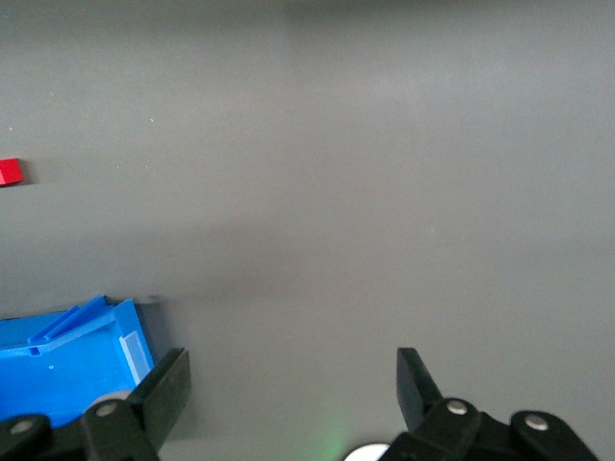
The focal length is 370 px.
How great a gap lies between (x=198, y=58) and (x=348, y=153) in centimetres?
25.0

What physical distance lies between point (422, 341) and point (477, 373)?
0.397 feet

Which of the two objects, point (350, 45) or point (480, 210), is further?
point (480, 210)

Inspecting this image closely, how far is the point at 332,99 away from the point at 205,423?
625 mm

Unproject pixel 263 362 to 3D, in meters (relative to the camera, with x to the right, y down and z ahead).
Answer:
(-0.082, 0.232, 0.660)

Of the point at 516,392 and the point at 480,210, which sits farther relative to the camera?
the point at 516,392

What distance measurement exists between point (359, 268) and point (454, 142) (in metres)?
0.238

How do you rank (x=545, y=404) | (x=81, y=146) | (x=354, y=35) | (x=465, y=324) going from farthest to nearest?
(x=545, y=404) → (x=465, y=324) → (x=81, y=146) → (x=354, y=35)

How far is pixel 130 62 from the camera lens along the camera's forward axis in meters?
0.520

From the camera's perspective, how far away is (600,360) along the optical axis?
640mm

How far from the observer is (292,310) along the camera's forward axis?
2.060ft

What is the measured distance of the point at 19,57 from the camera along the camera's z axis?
52.2 cm

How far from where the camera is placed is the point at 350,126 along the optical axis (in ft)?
1.768

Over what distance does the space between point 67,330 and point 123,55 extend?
39.8cm

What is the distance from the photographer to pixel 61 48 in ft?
1.695

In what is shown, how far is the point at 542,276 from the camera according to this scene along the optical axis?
597 millimetres

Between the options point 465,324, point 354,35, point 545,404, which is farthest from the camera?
point 545,404

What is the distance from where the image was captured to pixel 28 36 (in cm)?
51.3

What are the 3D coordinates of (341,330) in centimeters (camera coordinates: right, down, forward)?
(5.4, 16.9, 63.6)

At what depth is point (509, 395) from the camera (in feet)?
2.184

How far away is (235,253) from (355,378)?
311 millimetres

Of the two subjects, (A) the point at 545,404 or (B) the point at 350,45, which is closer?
(B) the point at 350,45

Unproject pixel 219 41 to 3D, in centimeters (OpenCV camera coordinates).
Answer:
(-12.5, -26.2, 50.9)
